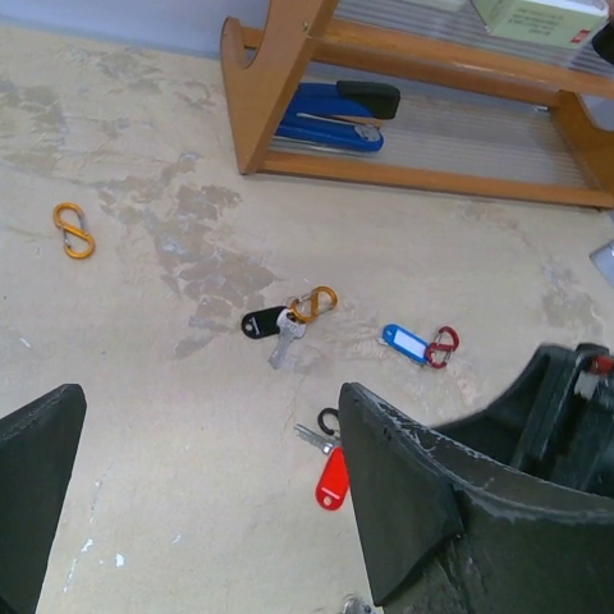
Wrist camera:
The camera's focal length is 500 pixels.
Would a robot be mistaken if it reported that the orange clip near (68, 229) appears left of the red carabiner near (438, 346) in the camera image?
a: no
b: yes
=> a: no
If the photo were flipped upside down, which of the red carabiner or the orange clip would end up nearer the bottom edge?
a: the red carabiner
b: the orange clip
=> b: the orange clip
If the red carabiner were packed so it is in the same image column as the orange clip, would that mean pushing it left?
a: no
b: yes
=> b: yes
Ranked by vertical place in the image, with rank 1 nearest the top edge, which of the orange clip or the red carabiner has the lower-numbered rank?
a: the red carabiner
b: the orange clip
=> b: the orange clip
